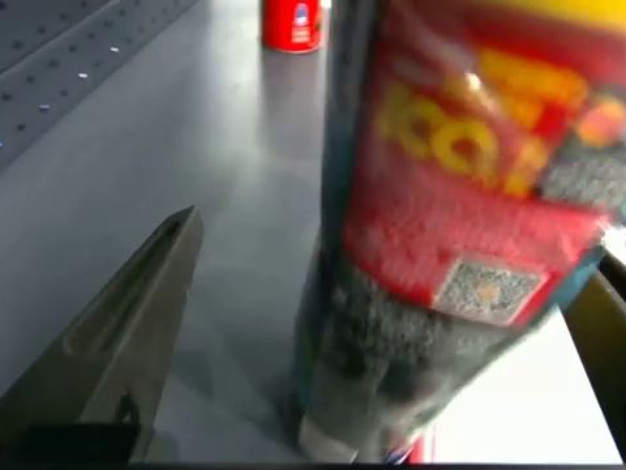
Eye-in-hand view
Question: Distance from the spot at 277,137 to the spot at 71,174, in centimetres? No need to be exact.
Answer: Somewhere around 15 centimetres.

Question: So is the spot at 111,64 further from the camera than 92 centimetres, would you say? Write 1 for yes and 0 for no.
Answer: 0

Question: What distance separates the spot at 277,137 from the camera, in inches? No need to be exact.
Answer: 14 inches or so.

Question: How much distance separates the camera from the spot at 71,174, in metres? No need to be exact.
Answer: That's 0.31 metres.

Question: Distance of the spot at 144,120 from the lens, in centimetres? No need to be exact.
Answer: It's roughly 36 centimetres from the lens.

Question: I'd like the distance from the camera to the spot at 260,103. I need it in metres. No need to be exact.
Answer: The camera is 0.39 metres from the spot at 260,103.

